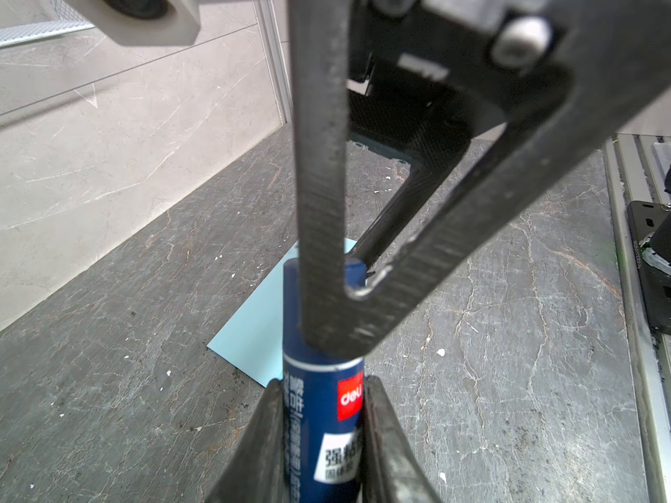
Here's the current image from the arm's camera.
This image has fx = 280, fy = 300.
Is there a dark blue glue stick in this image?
yes

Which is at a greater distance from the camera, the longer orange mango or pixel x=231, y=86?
I'd need a view that shows the longer orange mango, and this one doesn't.

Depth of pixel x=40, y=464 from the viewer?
It's 273 millimeters away.

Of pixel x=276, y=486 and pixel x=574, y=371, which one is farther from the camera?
pixel x=574, y=371

